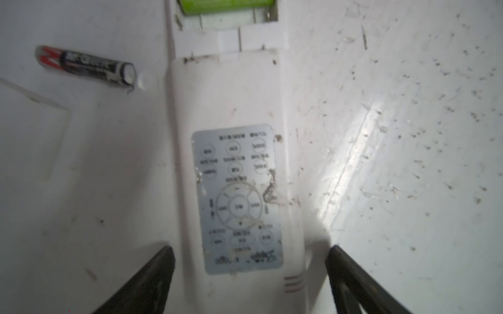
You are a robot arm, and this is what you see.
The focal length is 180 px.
the face-up remote at 234,164 measured length	6.1 cm
the face-up remote at 234,164 est. width	3.3 cm
